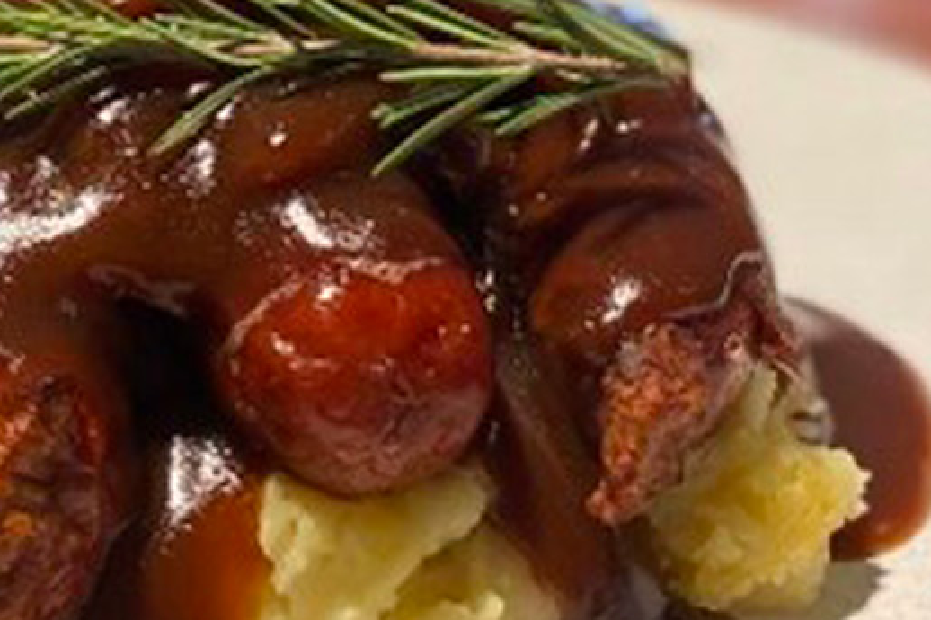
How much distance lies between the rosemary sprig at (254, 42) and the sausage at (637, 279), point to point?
58 mm.
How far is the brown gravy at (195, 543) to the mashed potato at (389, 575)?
24 mm.
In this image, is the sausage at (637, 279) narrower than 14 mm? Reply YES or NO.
NO.
